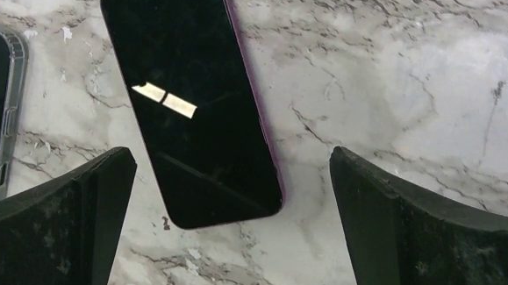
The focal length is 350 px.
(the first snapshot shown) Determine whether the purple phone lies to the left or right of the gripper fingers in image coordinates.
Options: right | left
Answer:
left
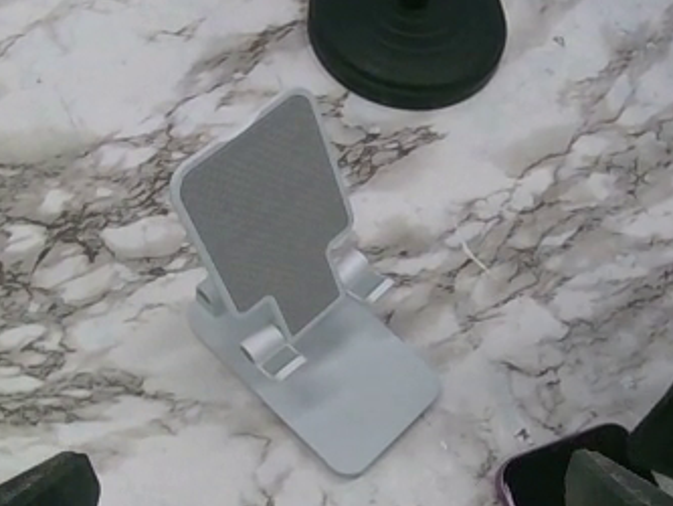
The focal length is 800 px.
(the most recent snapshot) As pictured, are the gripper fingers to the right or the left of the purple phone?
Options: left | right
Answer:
left
